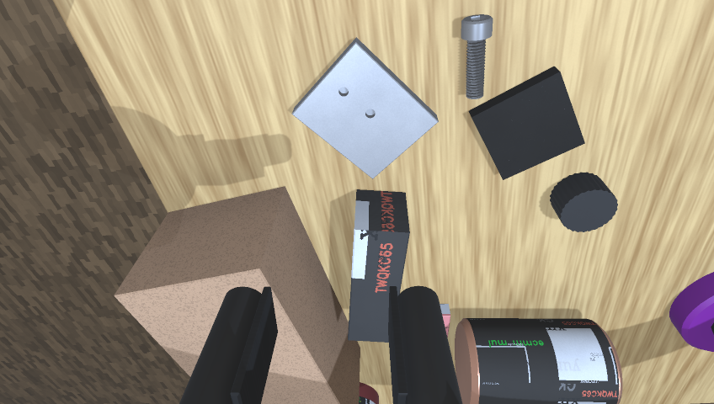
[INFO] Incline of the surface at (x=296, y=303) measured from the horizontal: 90 deg
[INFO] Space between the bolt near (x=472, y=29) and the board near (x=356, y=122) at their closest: 2.0 cm
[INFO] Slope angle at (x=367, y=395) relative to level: 89 deg
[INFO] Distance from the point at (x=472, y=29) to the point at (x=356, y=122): 7.9 cm
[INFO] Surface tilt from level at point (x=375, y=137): 0 deg
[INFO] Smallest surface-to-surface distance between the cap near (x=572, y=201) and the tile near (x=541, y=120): 2.6 cm
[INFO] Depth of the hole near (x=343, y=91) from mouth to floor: 0.4 cm
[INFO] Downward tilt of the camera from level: 53 deg
